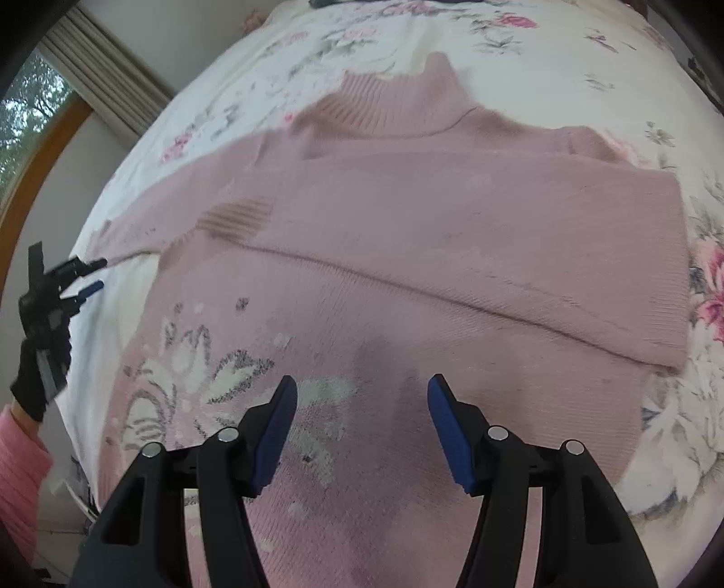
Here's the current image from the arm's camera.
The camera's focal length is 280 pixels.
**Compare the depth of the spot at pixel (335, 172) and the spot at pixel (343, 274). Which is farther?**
The spot at pixel (335, 172) is further.

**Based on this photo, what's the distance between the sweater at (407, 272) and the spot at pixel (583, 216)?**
12.8cm or so.

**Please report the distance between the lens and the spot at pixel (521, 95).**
The depth is 18.5cm.

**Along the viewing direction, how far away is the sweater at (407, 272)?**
It's 16.8cm away.

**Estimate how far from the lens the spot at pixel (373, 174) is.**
Approximately 20.8cm.

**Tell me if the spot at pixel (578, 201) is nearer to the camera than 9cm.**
Nope.

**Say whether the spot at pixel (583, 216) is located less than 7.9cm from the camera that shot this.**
Nope.

